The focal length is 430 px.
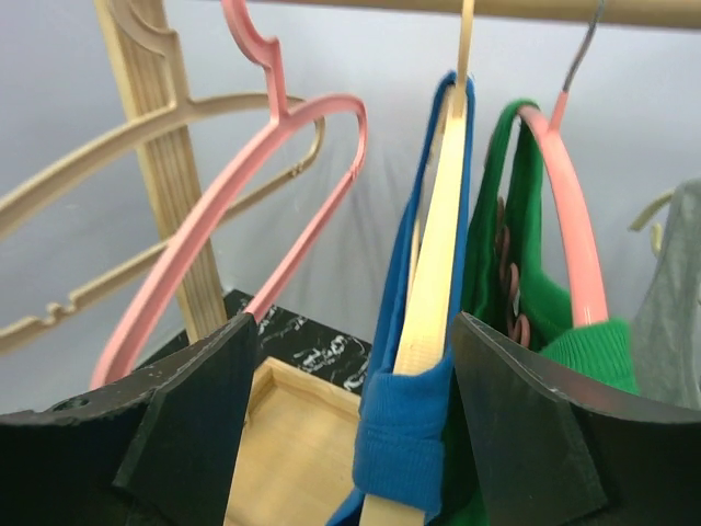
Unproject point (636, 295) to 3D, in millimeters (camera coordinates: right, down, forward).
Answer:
(331, 32, 499)

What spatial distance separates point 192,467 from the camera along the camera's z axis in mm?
92

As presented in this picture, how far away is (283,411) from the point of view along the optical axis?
0.649 meters

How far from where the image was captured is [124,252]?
0.711m

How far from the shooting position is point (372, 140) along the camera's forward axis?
0.557 m

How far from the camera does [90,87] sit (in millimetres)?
585

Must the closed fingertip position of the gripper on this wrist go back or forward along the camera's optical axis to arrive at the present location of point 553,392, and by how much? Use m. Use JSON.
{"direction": "back", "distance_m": 0.072}

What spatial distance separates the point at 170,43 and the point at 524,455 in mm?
341

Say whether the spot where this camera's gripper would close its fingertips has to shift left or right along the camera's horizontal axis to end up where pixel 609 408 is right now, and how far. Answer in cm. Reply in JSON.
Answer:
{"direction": "right", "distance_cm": 4.2}

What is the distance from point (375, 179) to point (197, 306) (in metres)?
0.286

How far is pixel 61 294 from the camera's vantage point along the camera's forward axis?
2.087 feet

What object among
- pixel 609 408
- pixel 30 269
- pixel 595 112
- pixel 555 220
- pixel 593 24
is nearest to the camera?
pixel 609 408

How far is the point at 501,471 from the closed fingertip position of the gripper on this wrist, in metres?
0.068

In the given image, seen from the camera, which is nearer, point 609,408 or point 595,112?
point 609,408

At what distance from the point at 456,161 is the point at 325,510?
0.485 meters

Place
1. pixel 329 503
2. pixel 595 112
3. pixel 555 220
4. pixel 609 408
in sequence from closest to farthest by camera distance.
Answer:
pixel 609 408 < pixel 595 112 < pixel 555 220 < pixel 329 503

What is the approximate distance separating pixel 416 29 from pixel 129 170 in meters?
0.486

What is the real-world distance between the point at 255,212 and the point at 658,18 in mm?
642

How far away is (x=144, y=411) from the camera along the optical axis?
0.073 meters

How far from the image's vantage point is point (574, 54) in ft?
1.332

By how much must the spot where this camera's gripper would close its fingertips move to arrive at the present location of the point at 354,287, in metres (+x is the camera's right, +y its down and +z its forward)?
(0.001, 0.014, 0.576)

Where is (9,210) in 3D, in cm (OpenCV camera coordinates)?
(-19.0, -3.1, 23.4)

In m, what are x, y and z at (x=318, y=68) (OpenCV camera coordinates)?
(-0.046, -0.252, 0.539)

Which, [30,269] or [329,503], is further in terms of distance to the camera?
[30,269]

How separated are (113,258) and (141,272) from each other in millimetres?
431

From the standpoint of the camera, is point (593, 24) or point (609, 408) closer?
point (609, 408)

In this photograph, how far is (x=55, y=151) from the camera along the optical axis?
57.1 centimetres
